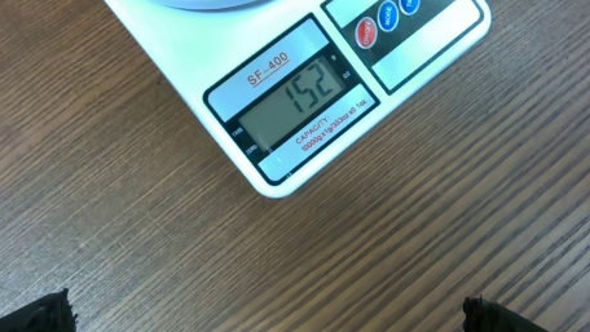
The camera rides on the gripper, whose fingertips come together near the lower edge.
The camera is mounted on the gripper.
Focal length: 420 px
Is the scale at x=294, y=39 less than 13 in away from the gripper tips or not?
yes
